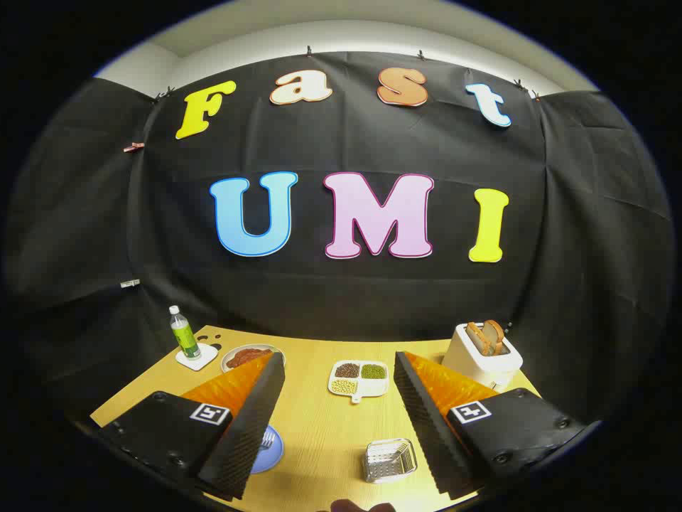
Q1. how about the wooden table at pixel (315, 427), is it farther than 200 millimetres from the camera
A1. Yes.

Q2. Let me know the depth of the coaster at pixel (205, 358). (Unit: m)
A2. Approximately 0.621 metres.

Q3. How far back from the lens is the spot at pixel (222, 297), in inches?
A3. Approximately 33.7 inches.

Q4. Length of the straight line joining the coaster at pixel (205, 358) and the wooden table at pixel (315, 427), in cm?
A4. Approximately 47.5 centimetres.

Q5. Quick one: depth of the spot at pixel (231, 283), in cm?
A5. Approximately 83.6 centimetres.

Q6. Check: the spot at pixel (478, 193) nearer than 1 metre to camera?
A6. Yes.

